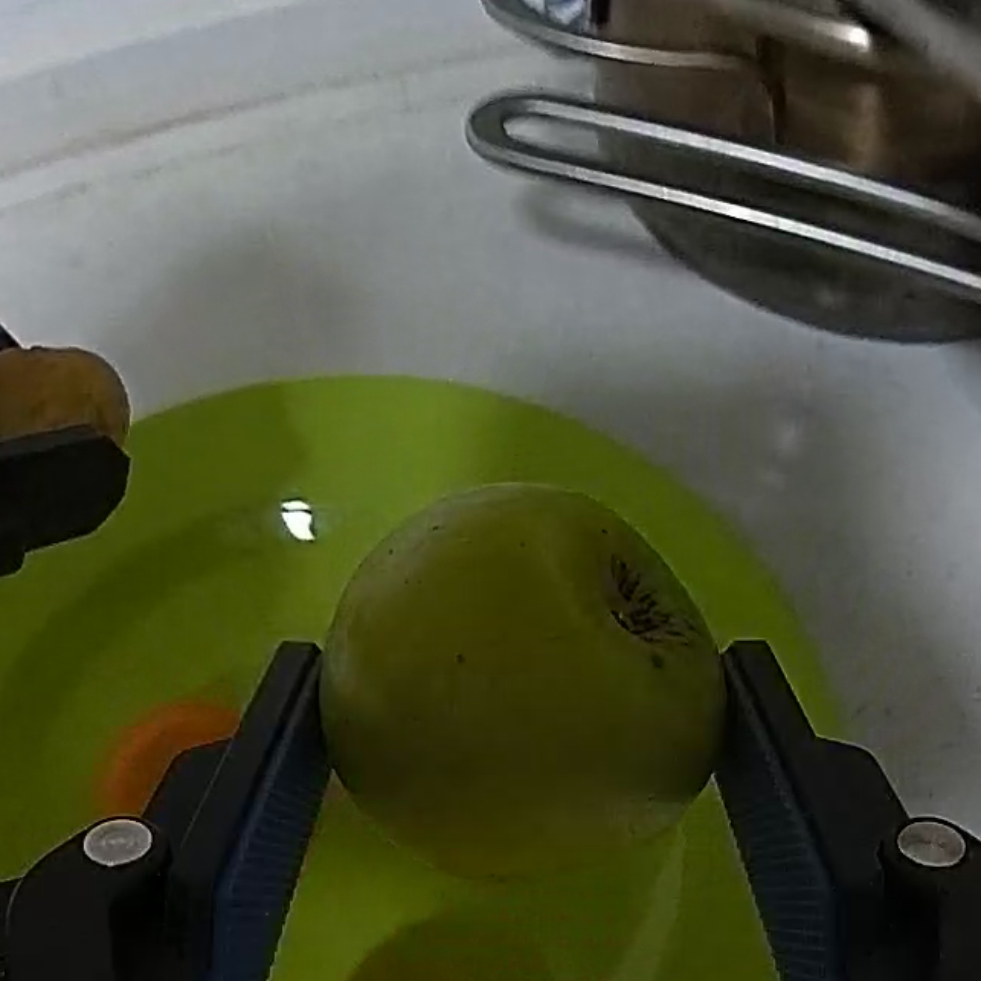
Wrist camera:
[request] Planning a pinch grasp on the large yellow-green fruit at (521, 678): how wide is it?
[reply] It's about 0.044m across.
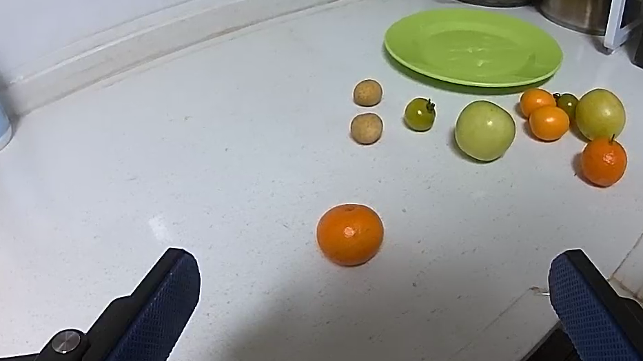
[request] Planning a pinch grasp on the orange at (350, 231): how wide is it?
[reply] It's about 0.042m across.
